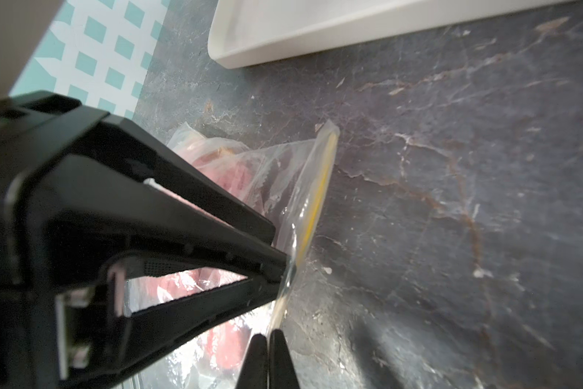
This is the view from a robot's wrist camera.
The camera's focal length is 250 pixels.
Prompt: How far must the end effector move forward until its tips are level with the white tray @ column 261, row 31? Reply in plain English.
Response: Moving straight along its axis, the tool tip reaches the level of the white tray @ column 261, row 31 after 0.180 metres.

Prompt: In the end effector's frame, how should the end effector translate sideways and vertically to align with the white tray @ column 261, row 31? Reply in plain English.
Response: To line the gripper up with the white tray @ column 261, row 31 in its own frame, it should move 0.004 metres left and 0.122 metres up.

